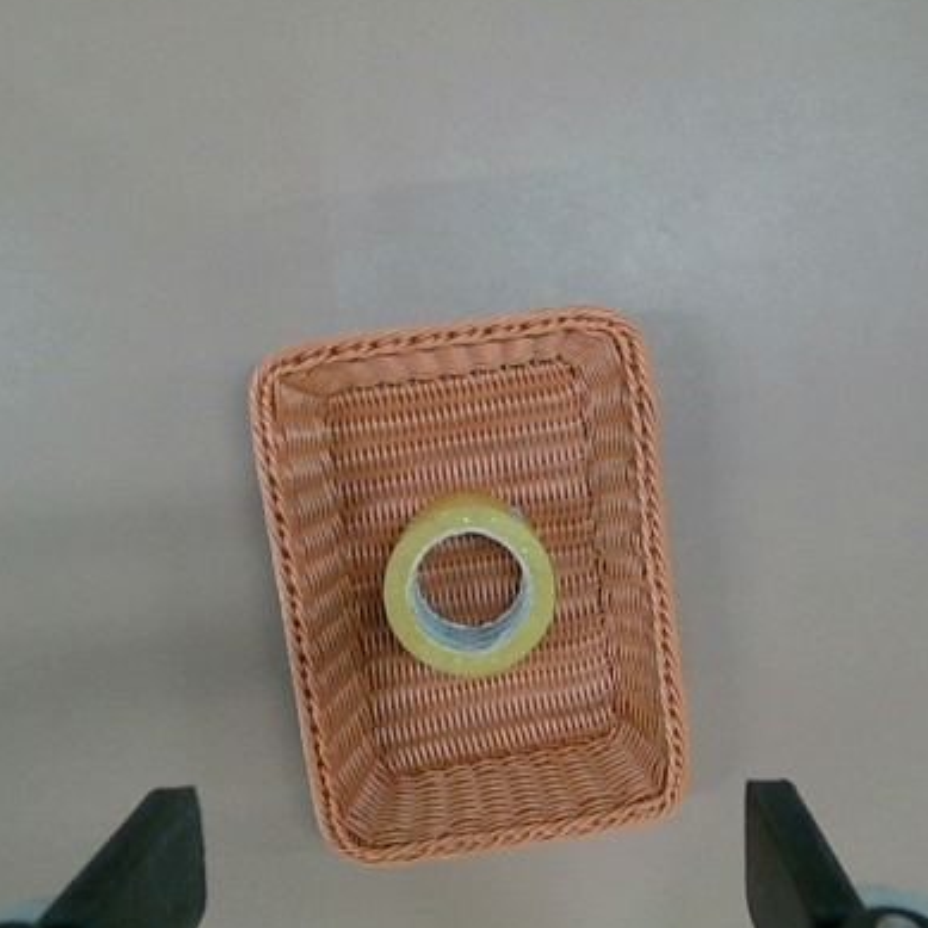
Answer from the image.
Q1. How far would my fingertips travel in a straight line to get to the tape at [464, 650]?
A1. The gap is 44.5 centimetres.

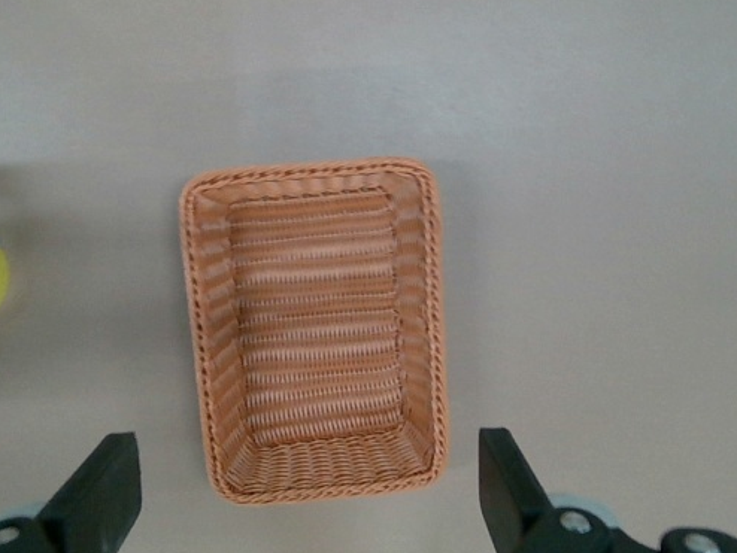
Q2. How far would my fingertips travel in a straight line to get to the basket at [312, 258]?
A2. The gap is 43.6 centimetres.

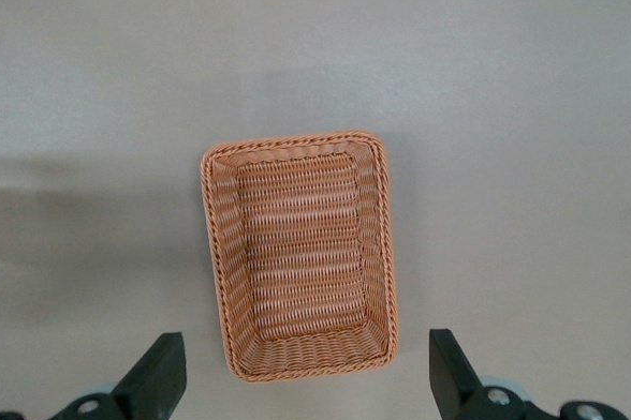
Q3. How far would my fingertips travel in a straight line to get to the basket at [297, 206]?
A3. The gap is 43.8 centimetres.

